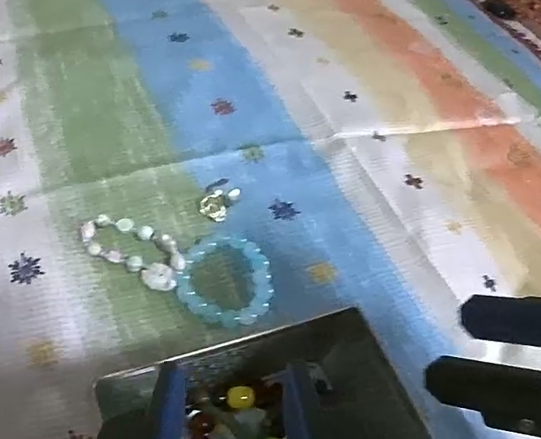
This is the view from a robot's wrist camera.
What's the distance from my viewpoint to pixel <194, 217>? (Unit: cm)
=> 34.0 centimetres
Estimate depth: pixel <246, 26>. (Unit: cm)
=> 52.3 centimetres
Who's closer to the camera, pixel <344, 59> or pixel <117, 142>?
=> pixel <117, 142>
